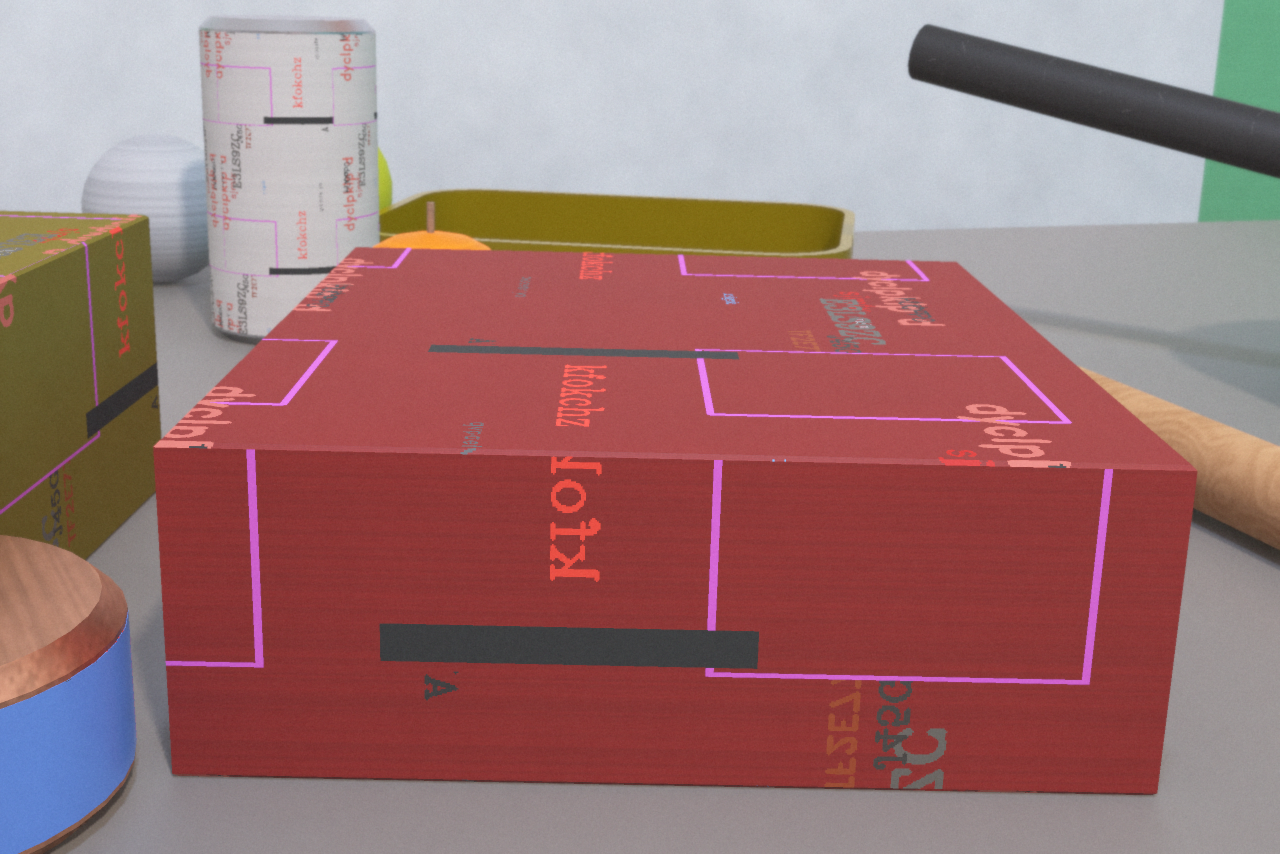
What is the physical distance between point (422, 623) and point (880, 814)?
87 millimetres

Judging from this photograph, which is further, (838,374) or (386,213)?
(386,213)

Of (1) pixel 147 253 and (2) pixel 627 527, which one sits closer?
(2) pixel 627 527

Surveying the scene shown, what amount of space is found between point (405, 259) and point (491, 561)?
0.624ft

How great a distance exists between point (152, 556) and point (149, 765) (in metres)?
0.111

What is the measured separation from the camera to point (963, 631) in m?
0.280

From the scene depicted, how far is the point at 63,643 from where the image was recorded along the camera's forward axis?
0.258 meters

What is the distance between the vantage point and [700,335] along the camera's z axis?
0.362m

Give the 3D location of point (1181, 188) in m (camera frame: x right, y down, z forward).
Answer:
(0.388, -0.171, 1.148)

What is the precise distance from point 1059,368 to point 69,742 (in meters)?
0.208

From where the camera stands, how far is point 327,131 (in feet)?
1.954

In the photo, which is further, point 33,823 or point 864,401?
point 864,401

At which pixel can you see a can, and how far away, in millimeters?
(285,159), 592 millimeters

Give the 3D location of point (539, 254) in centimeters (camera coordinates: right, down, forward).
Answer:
(-2.9, -5.0, 46.2)

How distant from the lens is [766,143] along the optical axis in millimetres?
1036

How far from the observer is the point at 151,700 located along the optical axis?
317 mm

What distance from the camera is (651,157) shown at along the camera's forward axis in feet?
3.326

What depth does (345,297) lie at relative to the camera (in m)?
0.394
